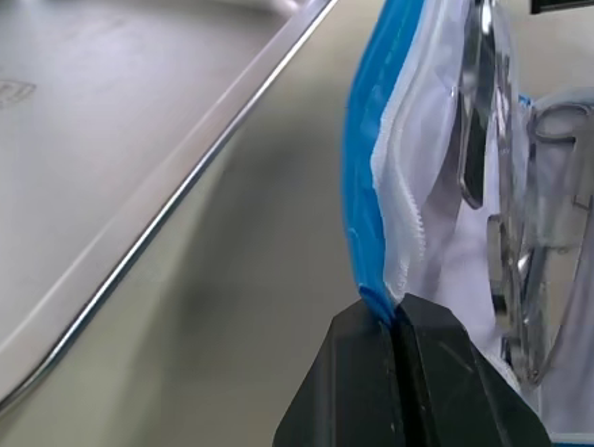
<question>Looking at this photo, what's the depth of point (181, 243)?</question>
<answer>around 17.2 centimeters</answer>
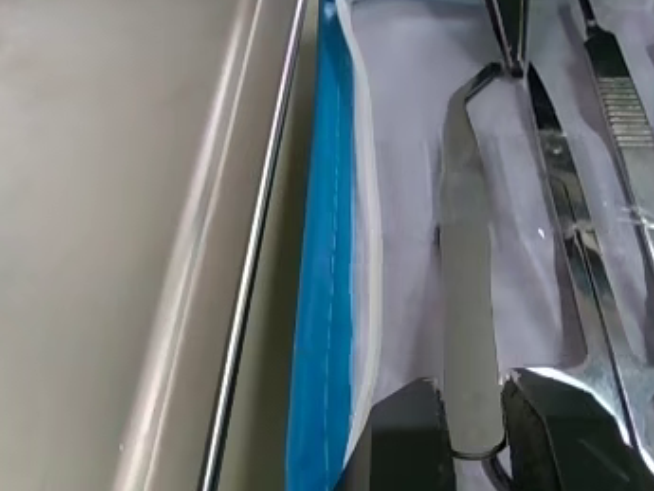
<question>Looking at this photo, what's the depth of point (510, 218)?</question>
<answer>around 14.9 centimeters</answer>
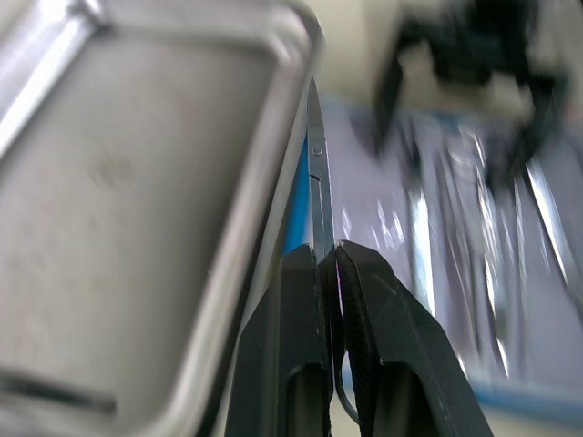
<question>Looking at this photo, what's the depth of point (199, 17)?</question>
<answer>around 25.7 centimeters</answer>
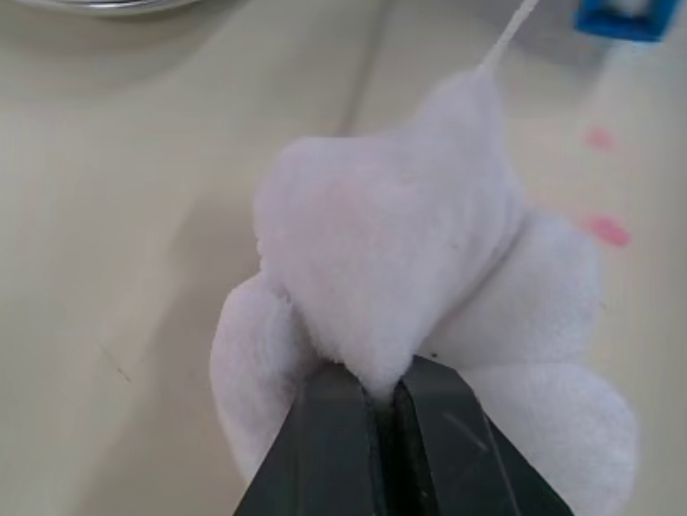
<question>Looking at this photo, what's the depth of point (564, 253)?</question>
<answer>around 10.2 centimeters</answer>
